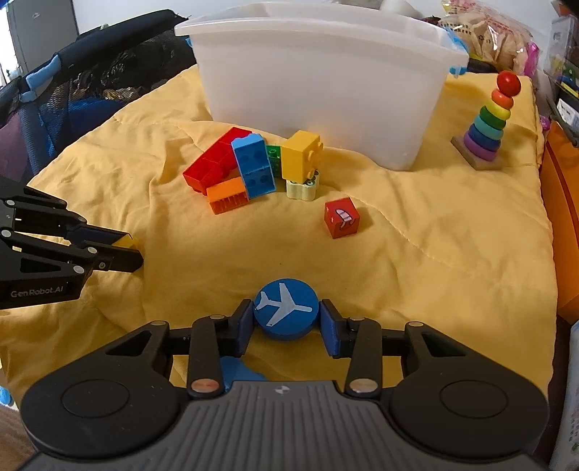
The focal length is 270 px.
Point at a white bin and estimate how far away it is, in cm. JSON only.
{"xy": [358, 77], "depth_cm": 17.8}
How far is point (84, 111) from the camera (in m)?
0.54
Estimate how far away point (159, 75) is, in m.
0.81
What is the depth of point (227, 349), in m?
0.09
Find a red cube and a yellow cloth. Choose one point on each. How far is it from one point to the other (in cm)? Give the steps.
Red cube: at (340, 215), depth: about 17.9 cm
Yellow cloth: at (449, 249), depth: about 17.7 cm
Difference across the image: about 8.9 cm
Depth difference = 17.9 - 17.7 = 0.2 cm
Straight-line distance = sqrt(difference across the image^2 + depth difference^2) = sqrt(8.9^2 + 0.2^2) = 8.9 cm
